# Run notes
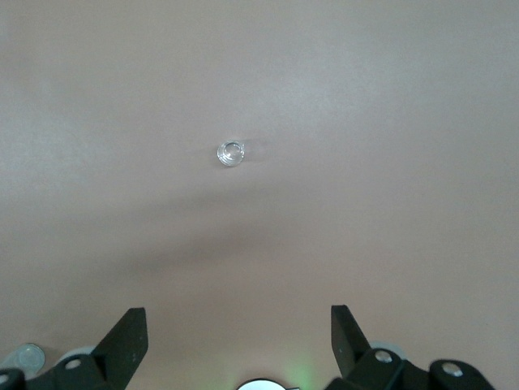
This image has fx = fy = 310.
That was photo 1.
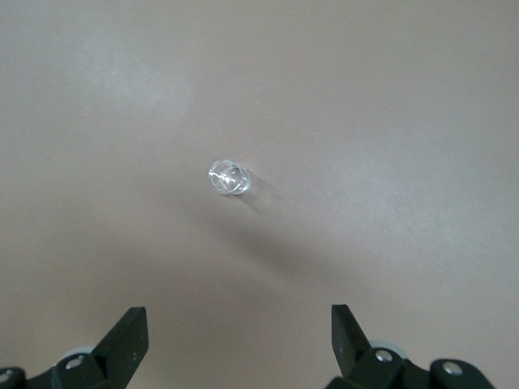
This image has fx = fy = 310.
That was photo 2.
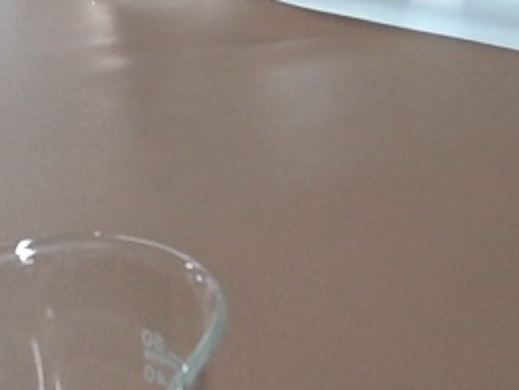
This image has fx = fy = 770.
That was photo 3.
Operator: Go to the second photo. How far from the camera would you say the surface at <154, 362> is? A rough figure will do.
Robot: 20 inches
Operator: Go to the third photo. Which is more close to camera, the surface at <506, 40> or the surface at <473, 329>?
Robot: The surface at <473, 329>
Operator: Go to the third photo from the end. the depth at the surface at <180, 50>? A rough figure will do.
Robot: 24 inches
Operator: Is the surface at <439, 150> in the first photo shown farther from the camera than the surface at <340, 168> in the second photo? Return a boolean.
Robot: True
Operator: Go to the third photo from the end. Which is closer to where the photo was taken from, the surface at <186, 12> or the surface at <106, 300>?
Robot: The surface at <186, 12>
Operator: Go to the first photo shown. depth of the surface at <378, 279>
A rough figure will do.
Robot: 27 inches
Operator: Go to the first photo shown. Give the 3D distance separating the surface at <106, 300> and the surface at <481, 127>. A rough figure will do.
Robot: 35 inches
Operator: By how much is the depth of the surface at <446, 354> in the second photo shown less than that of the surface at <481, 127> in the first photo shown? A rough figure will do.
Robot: 9 inches
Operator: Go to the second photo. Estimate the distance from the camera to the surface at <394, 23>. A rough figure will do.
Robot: 17 inches
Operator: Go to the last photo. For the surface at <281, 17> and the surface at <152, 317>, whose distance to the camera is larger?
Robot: The surface at <281, 17>
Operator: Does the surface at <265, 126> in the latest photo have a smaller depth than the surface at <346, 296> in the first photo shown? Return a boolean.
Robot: True
